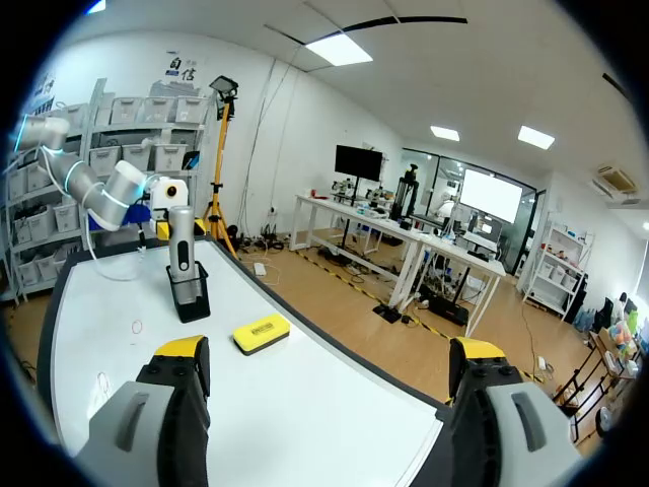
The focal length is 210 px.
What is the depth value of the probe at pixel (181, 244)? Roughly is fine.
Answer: Approx. 31 cm
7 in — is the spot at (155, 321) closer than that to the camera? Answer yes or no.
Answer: No
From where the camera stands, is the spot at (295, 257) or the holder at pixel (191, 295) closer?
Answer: The holder at pixel (191, 295)
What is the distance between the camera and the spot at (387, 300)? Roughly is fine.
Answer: Approx. 208 cm
